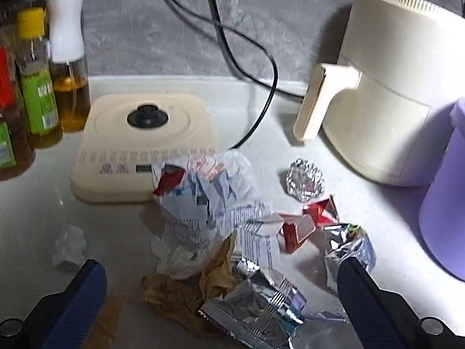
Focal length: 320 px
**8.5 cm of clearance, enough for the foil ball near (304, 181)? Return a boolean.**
true

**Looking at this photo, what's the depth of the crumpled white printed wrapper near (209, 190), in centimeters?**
26.2 cm

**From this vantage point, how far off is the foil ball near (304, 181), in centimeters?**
36.2 cm

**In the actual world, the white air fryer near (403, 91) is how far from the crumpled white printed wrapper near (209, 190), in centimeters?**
26.6 cm

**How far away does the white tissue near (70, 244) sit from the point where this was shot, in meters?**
0.261 m

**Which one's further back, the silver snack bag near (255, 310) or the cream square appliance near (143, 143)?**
the cream square appliance

